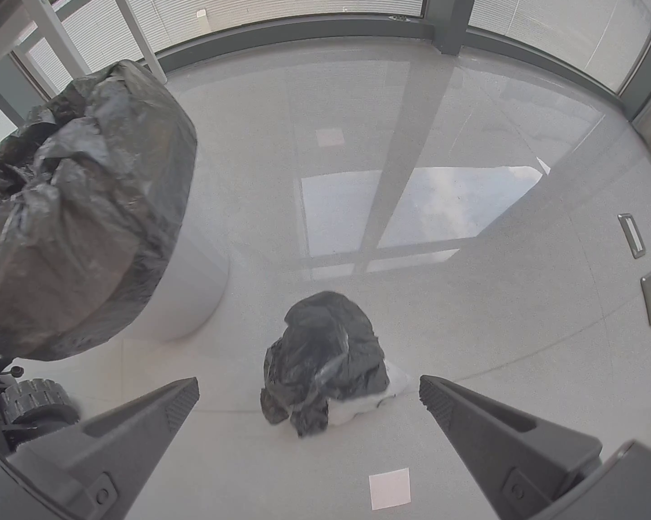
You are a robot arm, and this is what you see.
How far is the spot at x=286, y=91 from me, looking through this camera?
approx. 44.6 cm

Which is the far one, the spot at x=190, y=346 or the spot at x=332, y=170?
the spot at x=332, y=170

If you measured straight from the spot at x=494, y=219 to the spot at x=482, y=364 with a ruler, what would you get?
approx. 21.9 cm

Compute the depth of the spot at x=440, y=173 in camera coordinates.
approx. 35.4 cm

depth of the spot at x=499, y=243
approx. 30.8 cm

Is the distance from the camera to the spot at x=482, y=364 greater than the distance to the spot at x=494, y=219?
no

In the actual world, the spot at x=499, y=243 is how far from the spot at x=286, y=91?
approx. 50.9 cm

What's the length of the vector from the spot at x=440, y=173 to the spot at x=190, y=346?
approx. 45.3 cm

